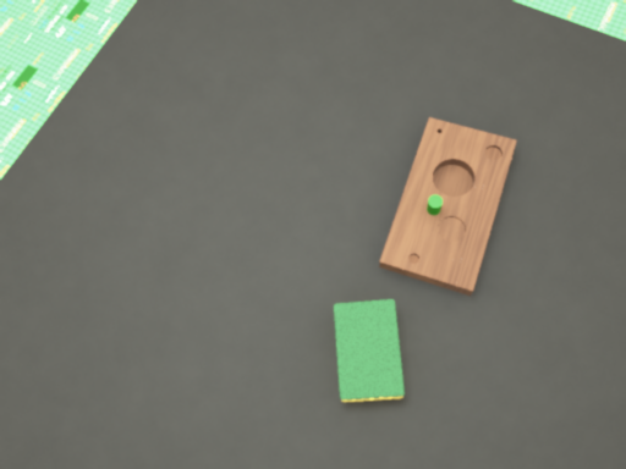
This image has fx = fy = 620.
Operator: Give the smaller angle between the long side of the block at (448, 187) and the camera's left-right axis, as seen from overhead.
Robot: 70°
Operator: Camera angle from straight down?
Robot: 21°
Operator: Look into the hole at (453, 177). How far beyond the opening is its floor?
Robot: 1.7 cm
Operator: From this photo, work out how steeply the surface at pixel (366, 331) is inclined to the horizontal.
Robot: 0°
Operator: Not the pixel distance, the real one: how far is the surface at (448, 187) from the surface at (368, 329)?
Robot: 22.3 cm
